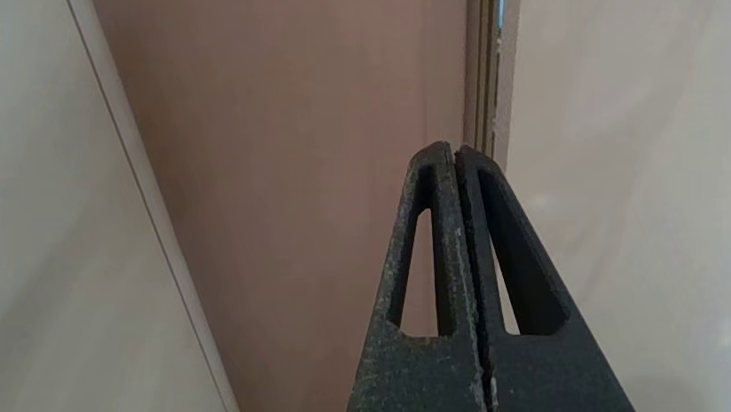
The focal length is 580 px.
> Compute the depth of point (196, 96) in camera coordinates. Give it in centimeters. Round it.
Approximately 57 cm.
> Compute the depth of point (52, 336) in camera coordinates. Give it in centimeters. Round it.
Approximately 40 cm.
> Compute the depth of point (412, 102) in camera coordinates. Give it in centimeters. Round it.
Approximately 55 cm.
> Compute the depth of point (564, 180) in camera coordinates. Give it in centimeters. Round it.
Approximately 45 cm.
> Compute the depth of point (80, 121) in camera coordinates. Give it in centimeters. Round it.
Approximately 43 cm.
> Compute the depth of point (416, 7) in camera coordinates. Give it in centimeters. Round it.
Approximately 50 cm.
